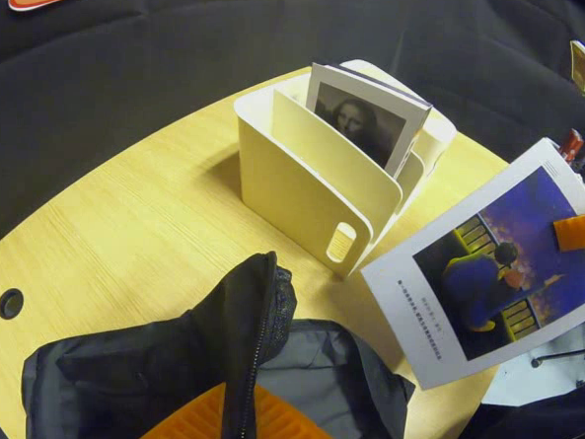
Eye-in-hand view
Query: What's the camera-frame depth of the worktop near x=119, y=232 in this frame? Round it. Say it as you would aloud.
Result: Forty-three centimetres
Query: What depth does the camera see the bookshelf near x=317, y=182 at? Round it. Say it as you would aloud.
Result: Thirty-five centimetres
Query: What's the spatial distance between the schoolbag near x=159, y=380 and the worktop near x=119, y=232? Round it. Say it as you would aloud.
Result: Twenty-seven centimetres
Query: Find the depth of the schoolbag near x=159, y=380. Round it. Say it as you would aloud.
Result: Twenty-seven centimetres
